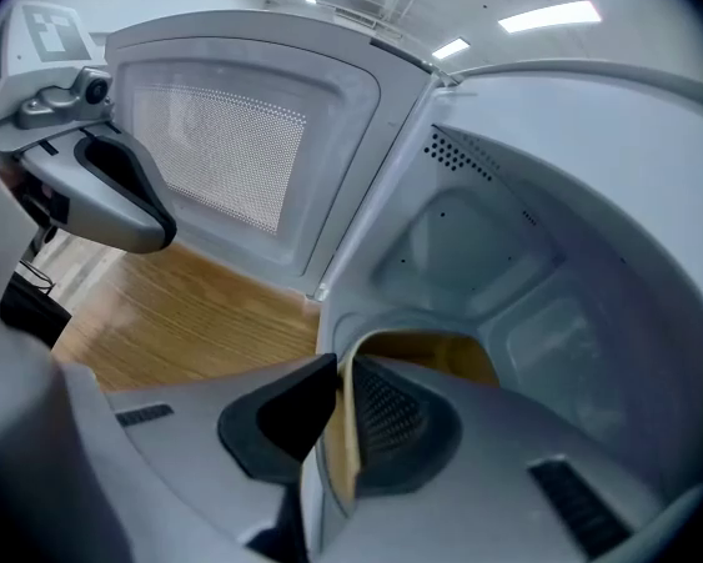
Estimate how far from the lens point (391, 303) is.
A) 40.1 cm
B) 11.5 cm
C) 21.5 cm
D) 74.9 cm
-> C
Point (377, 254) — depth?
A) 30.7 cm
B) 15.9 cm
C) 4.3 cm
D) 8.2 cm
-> B
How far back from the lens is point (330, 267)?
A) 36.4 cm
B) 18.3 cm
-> B
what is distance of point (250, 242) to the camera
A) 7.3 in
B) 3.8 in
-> A
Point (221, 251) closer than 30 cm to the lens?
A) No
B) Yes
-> B
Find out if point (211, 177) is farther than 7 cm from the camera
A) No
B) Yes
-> B
